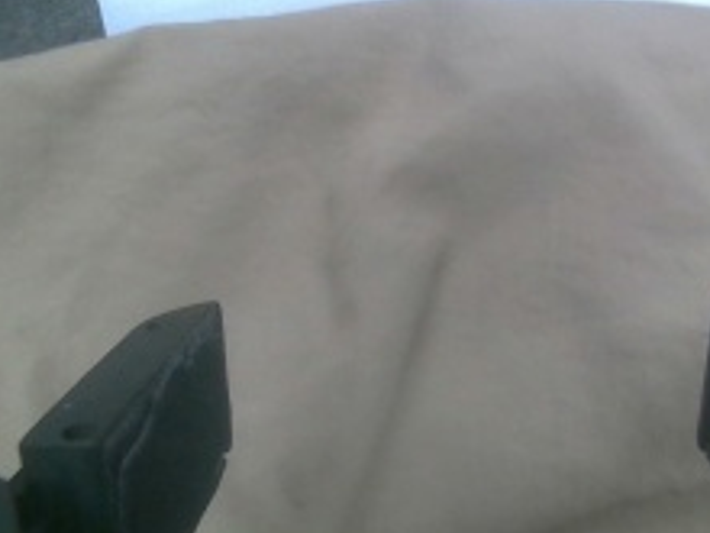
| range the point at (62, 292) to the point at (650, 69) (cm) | 13.0 |
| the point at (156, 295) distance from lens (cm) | 14.7 |
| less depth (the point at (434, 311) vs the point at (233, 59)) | point at (434, 311) |
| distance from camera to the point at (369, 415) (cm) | 13.4 |
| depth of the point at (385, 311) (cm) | 14.0 |
